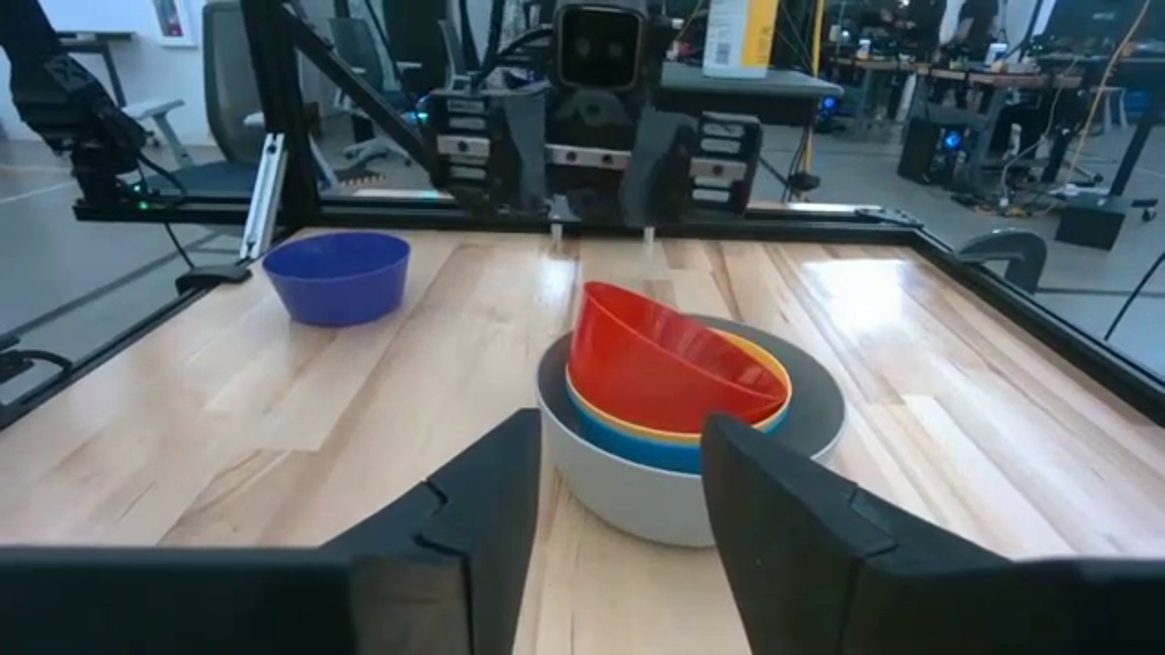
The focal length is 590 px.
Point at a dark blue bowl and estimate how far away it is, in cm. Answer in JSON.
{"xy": [346, 257], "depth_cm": 53.7}
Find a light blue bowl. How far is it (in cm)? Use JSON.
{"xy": [665, 455], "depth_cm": 25.1}
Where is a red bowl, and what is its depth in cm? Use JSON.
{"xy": [661, 372], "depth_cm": 24.5}
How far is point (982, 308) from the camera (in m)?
0.528
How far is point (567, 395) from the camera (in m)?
0.295
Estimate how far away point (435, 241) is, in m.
0.655
